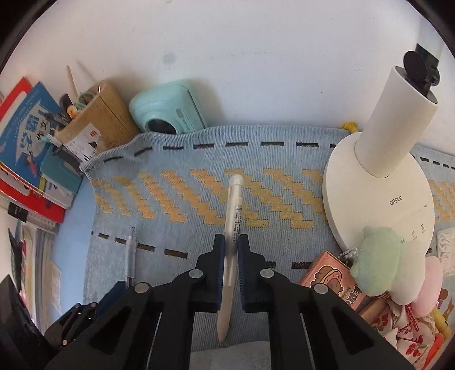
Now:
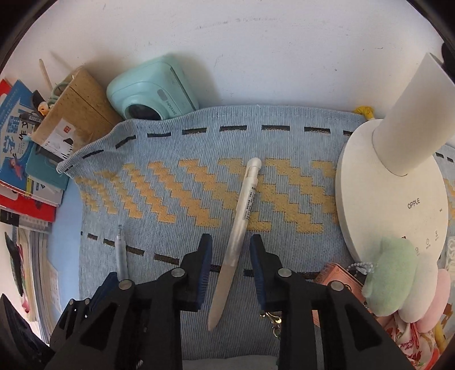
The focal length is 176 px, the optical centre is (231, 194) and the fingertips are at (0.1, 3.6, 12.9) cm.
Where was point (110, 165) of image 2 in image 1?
[127, 171]
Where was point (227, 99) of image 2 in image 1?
[232, 119]
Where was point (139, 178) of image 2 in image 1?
[154, 184]
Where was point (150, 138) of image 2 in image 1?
[165, 150]
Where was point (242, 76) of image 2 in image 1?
[245, 100]
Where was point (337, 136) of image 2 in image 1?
[325, 149]
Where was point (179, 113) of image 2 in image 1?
[192, 129]
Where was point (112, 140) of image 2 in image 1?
[132, 148]
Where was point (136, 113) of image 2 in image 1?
[154, 127]
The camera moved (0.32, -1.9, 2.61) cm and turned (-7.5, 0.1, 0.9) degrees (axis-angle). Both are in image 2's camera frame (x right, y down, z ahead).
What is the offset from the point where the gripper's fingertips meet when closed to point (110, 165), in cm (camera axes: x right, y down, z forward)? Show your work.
Same point in image 1: (127, 171)
Lens distortion: too large to triangulate
Depth by eye: about 16.3 cm
Right of the camera: about -13.7 cm
Down from the camera: about -3.3 cm
Offset = (right, down, depth) - fingertips = (-13.7, -3.3, 16.3) - (0.1, 3.6, 12.9) = (-13.8, -6.9, 3.4) cm
Between the fingers? no
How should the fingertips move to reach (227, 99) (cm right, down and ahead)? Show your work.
Same point in image 1: (232, 119)
Lens distortion: too large to triangulate
Depth by eye: about 16.3 cm
Right of the camera: about -0.4 cm
Down from the camera: about -9.8 cm
Offset = (right, down, depth) - fingertips = (-0.4, -9.8, 16.3) - (0.1, 3.6, 12.9) = (-0.5, -13.4, 3.4) cm
Between the fingers? no
